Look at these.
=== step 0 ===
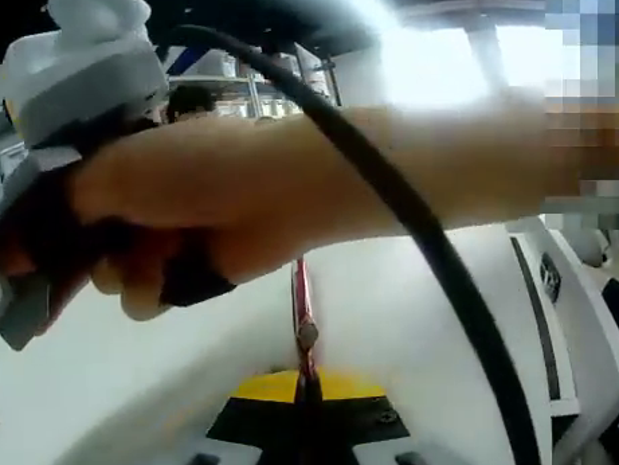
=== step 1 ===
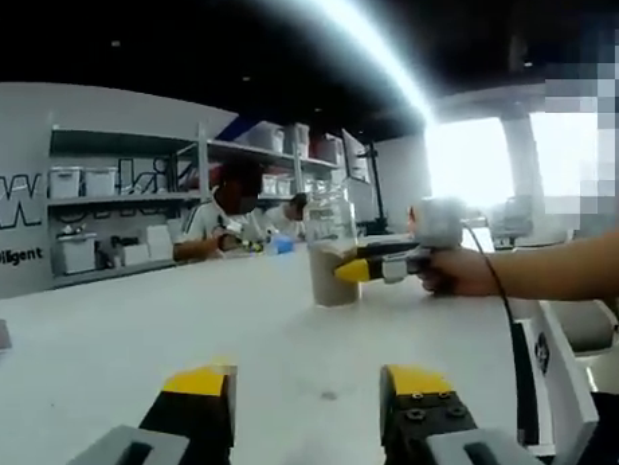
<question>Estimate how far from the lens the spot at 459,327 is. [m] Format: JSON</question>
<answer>{"answer_m": 0.26}</answer>
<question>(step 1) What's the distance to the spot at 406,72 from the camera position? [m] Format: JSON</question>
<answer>{"answer_m": 3.24}</answer>
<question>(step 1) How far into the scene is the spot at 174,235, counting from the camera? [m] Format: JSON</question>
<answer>{"answer_m": 1.58}</answer>
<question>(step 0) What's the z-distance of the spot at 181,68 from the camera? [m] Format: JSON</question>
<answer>{"answer_m": 2.89}</answer>
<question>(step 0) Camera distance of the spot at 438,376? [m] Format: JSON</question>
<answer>{"answer_m": 0.11}</answer>
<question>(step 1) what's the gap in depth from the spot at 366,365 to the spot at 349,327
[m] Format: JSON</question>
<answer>{"answer_m": 0.10}</answer>
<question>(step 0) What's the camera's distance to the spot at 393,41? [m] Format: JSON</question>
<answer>{"answer_m": 3.91}</answer>
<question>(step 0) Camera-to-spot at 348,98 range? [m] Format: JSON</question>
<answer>{"answer_m": 4.75}</answer>
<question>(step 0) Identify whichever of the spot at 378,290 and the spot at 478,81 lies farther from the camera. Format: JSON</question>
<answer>{"answer": "spot at 478,81"}</answer>
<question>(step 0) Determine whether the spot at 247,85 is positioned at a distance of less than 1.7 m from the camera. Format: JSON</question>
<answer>{"answer": false}</answer>
